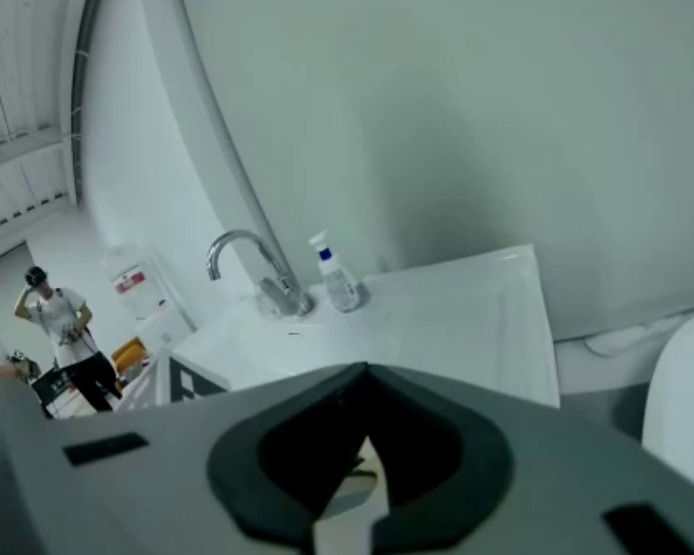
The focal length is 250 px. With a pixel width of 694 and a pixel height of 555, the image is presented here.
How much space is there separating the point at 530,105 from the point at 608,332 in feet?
1.963

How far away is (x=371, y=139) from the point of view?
20.49 inches

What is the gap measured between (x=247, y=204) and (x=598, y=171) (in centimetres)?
96.1

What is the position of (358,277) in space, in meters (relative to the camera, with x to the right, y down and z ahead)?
(0.035, 0.001, 0.767)

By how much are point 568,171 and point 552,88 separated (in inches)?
6.49

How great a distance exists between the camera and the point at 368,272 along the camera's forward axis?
2.418 ft

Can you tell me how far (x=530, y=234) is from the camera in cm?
44.7

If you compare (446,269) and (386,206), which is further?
(386,206)

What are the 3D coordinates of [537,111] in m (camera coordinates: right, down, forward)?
(0.348, -0.303, 0.320)

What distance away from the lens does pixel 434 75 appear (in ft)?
1.242

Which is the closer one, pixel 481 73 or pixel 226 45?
pixel 481 73

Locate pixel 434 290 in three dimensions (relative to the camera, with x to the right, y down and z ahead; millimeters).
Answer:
(156, 26, 433)

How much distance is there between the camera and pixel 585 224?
372 millimetres

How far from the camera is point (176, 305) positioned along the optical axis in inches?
56.21

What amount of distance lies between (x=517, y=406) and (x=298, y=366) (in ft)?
1.618

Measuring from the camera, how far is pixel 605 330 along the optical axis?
448 millimetres

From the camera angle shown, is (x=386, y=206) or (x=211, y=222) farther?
(x=211, y=222)

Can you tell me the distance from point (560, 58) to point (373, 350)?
63.0cm

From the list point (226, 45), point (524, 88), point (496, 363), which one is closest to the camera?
point (496, 363)

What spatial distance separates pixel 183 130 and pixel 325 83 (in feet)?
1.597

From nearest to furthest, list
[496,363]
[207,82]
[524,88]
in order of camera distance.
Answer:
1. [496,363]
2. [524,88]
3. [207,82]

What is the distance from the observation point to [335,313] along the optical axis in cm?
54.2

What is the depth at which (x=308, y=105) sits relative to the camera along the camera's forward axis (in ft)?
1.803
